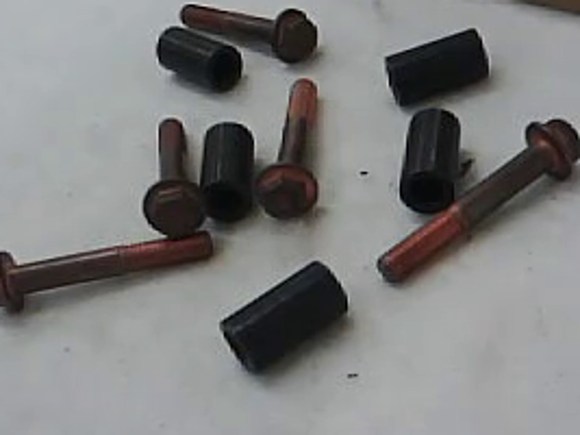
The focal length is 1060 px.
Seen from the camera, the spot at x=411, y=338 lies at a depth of 12 inches.
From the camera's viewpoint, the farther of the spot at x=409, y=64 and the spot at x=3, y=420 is the spot at x=409, y=64.
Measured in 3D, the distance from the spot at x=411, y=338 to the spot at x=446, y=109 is 3 inches.
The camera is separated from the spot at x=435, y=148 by 13 inches.
